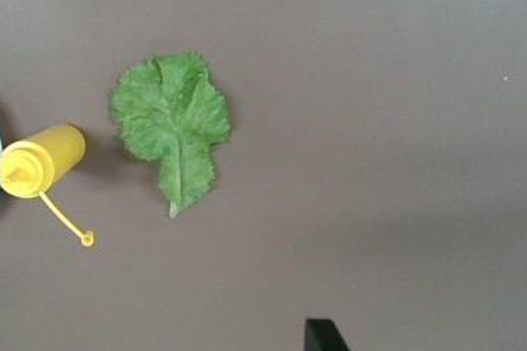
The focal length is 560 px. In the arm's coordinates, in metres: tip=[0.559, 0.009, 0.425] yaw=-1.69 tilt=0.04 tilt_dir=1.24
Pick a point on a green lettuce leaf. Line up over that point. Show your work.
Green lettuce leaf: at (172, 122)
Where the gripper would land: (186, 145)
Error right in the image: about -0.014 m
Error up in the image: about 0.024 m
Image right, in the arm's axes = (cos(yaw), sin(yaw)) = (cos(-1.69), sin(-1.69)) = (-0.119, -0.993)
Image up, in the arm's axes = (-sin(yaw), cos(yaw)) = (0.993, -0.119)
Move = error right * image right + error up * image up = -0.014 * (-0.119, -0.993) + 0.024 * (0.993, -0.119) = (0.025, 0.011) m
Target = tip + move = (0.559, 0.009) + (0.025, 0.011) = (0.584, 0.020) m
Distance to move = sqrt(0.025^2 + 0.011^2) = 0.027 m
Lined up before moving (within 0.02 m)? 0.027 >= 0.02, so no
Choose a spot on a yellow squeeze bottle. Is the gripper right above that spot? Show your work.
Yellow squeeze bottle: at (40, 164)
Where the gripper would land: (186, 145)
Error right in the image: about -0.114 m
Error up in the image: about 0.002 m
Image right, in the arm's axes = (cos(yaw), sin(yaw)) = (cos(-1.69), sin(-1.69)) = (-0.119, -0.993)
Image up, in the arm's axes = (-sin(yaw), cos(yaw)) = (0.993, -0.119)
Move = error right * image right + error up * image up = -0.114 * (-0.119, -0.993) + 0.002 * (0.993, -0.119) = (0.016, 0.113) m
Target = tip + move = (0.559, 0.009) + (0.016, 0.113) = (0.575, 0.122) m
Distance to move = sqrt(0.016^2 + 0.113^2) = 0.114 m
Lined up (within 0.02 m)? 0.114 >= 0.02, so no
